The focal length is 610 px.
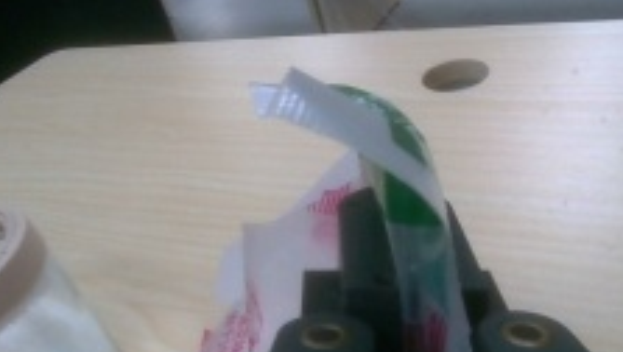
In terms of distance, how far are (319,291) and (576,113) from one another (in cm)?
32.7

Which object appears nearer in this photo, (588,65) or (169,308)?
(169,308)

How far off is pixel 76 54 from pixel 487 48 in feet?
1.565

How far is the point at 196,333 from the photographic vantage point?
0.303m

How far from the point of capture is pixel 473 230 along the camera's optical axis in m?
0.310

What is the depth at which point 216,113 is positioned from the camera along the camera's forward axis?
49.5 cm

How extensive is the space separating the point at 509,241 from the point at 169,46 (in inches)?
18.20

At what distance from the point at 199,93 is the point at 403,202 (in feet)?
1.515

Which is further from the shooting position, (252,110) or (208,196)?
(252,110)

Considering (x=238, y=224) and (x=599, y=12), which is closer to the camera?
(x=238, y=224)

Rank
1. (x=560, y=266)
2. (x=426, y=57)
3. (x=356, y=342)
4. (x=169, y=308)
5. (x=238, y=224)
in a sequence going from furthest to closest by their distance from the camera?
(x=426, y=57) > (x=238, y=224) > (x=169, y=308) > (x=560, y=266) > (x=356, y=342)

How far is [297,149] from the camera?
418 millimetres

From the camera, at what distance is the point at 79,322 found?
268 millimetres

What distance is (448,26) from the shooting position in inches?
76.44

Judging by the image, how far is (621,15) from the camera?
1.693 metres

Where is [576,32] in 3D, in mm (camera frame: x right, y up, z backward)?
(198, 107, -448)

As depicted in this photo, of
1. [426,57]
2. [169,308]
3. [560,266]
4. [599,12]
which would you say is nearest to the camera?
[560,266]

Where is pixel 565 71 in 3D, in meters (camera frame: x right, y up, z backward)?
(0.174, 0.071, -0.409)

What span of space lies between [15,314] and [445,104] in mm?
292

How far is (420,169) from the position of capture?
93mm

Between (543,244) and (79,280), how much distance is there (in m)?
0.263

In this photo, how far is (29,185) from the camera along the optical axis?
0.478 m

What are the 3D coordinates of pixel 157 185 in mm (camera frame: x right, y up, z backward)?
(-107, -7, -428)
